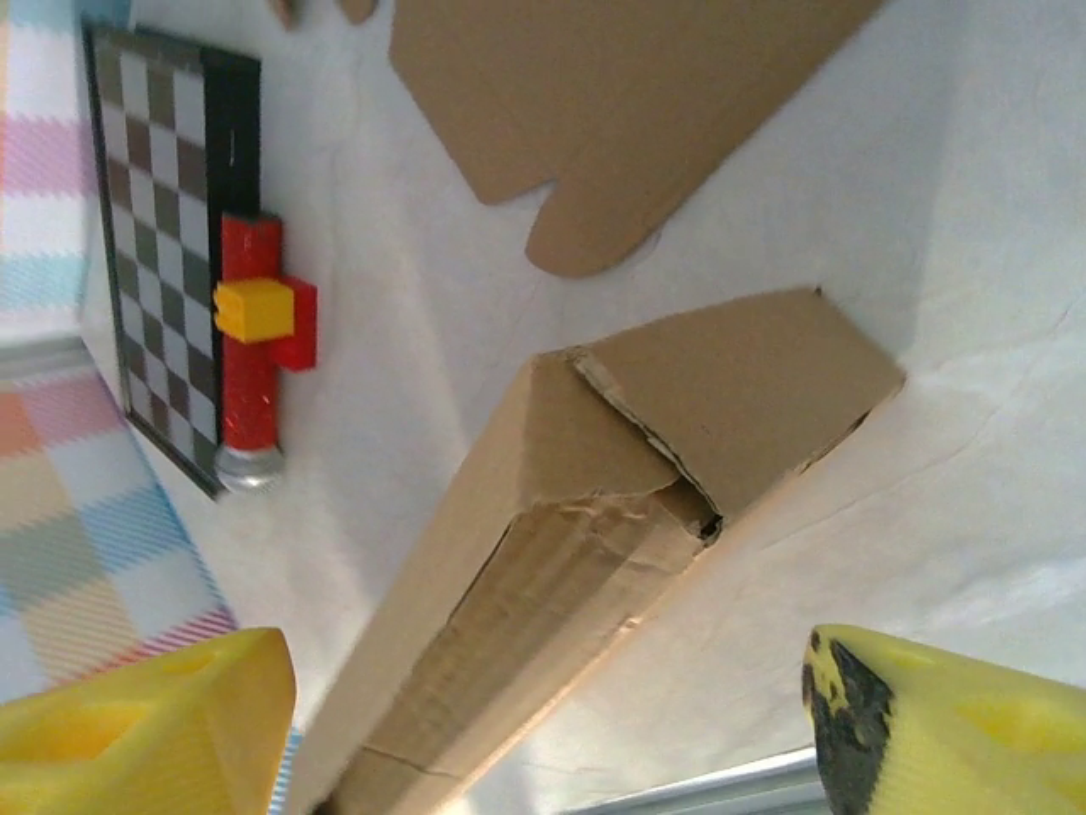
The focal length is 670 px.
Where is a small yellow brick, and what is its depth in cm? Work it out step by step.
Location: (255, 306)
Opposite edges: (215, 314), (293, 308)
Size in the image = √((293 - 215)² + (314 - 308)²) = 78 px
True size ≈ 5.1 cm
Distance from the camera = focal length × true size / size in the image = 670 × 5.1 / 78 = 43.8 cm
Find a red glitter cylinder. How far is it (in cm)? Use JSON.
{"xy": [250, 241], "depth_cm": 46.2}
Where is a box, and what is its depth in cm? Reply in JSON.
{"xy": [628, 445], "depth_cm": 14.2}
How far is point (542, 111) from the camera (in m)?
0.319
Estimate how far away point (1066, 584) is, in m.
0.237
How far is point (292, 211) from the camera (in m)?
0.472
